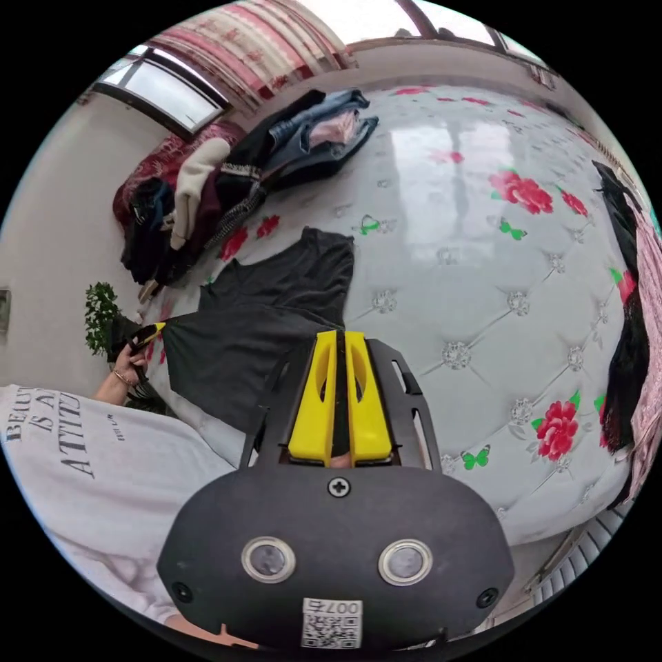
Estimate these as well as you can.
Which is the more distant of the spot at [474, 262] and the spot at [320, 274]?
Answer:
The spot at [320, 274].
Compute the norm of the vector from the spot at [474, 262] to the spot at [463, 245]. Give it in centimetres.
Answer:
About 3.2cm.
How long would a straight line from the spot at [198, 246] to the spot at [215, 268] be? Give it in centimetres.
Answer:
About 16.0cm.
